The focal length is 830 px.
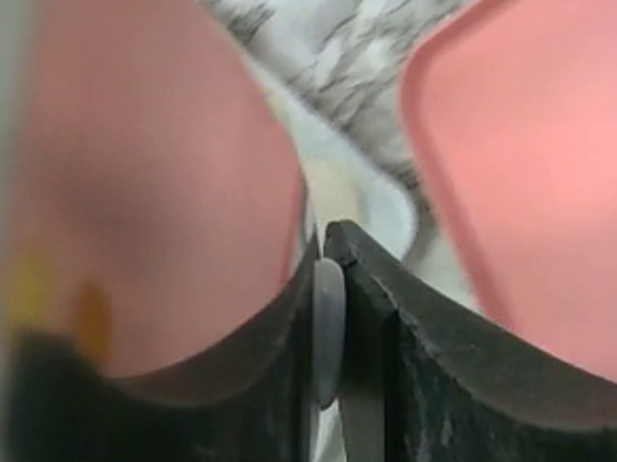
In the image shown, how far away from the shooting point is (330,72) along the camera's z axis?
0.457 metres

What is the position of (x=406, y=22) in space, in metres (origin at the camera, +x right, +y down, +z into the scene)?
(0.048, -0.103, 0.407)

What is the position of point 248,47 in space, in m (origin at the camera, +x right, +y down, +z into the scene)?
(-0.038, -0.115, 0.509)

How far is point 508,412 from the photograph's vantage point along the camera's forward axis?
2.72 inches

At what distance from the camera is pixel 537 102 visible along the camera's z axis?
1.170 feet

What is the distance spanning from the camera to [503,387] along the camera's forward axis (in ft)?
0.259

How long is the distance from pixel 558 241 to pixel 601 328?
0.126ft

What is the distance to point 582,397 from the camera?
0.245 feet

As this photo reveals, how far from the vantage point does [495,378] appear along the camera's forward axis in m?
0.082

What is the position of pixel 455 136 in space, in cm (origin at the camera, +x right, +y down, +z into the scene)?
(6.8, -4.5, 39.4)

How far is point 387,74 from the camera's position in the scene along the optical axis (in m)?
0.425

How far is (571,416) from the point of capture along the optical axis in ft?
0.222

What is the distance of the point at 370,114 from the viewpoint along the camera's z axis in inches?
17.33
